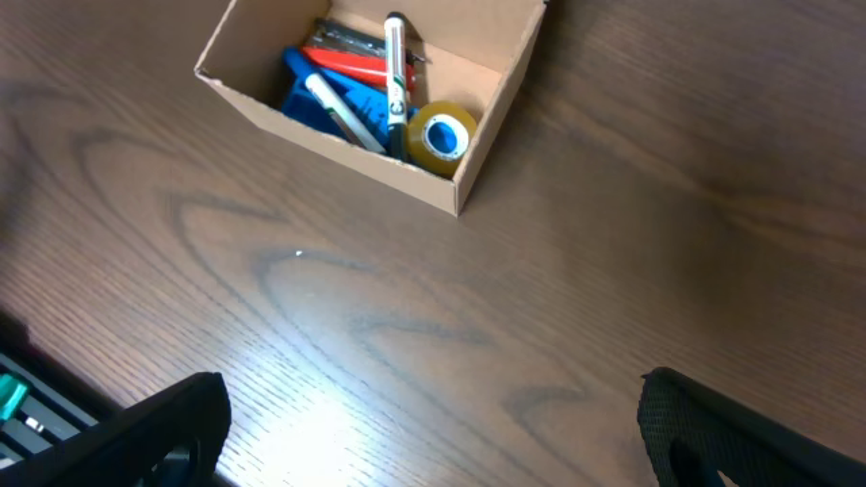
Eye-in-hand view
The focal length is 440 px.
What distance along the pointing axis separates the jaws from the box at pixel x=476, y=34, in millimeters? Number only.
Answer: 304
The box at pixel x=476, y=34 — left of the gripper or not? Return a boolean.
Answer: False
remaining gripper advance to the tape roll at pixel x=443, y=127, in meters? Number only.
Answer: 0.27
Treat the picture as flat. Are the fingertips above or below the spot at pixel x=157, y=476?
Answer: Above
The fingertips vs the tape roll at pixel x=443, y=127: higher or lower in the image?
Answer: Lower
